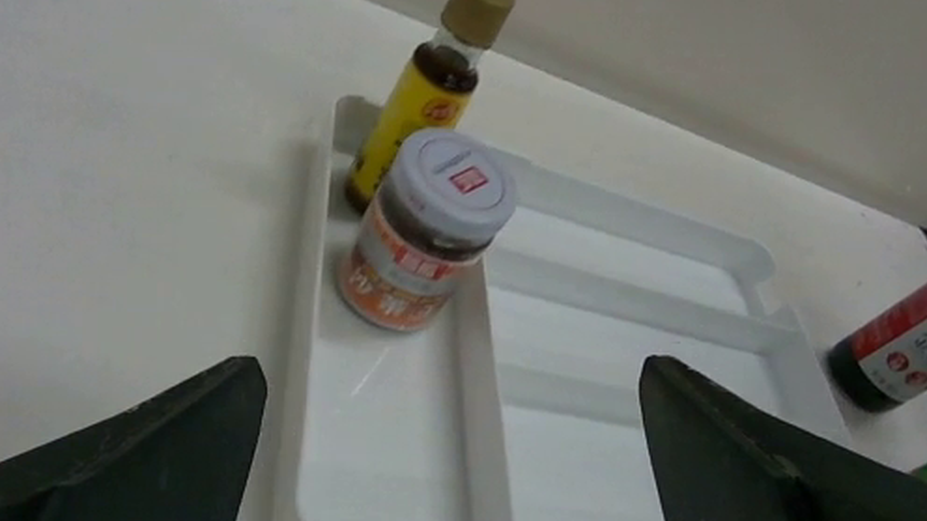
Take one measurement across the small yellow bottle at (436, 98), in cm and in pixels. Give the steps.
Physical size ≈ 3.5 cm
Edge pixels: (400, 78), (461, 112)
Size in the image = sqrt((461 - 400)^2 + (112 - 78)^2) = 70 px
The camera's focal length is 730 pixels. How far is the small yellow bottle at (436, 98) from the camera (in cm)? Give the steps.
Distance from the camera = focal length * physical size / size in the image = 730 * 3.5 / 70 = 36.5 cm
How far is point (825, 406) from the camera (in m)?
0.490
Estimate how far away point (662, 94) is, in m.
0.706
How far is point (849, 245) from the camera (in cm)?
72.8
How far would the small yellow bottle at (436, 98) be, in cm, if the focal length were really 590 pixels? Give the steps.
Distance from the camera = focal length * physical size / size in the image = 590 * 3.5 / 70 = 29.5 cm
